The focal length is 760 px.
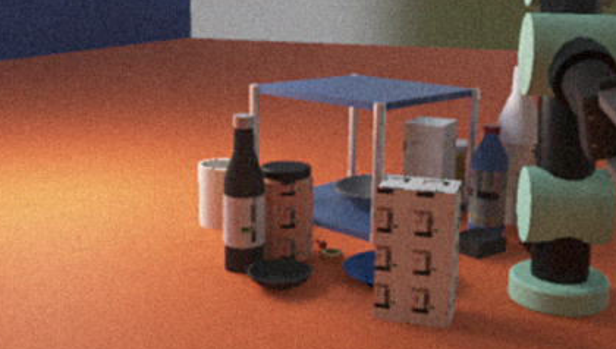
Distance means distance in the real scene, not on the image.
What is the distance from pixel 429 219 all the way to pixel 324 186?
65.2cm

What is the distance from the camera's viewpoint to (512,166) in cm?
134.1

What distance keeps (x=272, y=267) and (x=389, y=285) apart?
0.730 ft

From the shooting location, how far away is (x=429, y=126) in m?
1.187

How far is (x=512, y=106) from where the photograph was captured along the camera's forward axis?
4.371ft

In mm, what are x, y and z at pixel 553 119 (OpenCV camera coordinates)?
(324, -72, 979)

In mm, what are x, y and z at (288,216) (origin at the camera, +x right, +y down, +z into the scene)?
(-28, 62, 1140)

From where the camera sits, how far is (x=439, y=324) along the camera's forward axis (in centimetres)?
94.9

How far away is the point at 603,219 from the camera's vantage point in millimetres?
955

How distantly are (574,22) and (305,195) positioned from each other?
468 millimetres

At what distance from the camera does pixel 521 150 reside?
1.331 metres

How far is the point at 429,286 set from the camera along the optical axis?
942 millimetres

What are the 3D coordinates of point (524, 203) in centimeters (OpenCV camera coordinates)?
(29.2, 3.9, 100.8)

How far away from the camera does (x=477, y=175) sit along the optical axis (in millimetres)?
1292

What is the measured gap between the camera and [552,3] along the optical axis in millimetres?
927
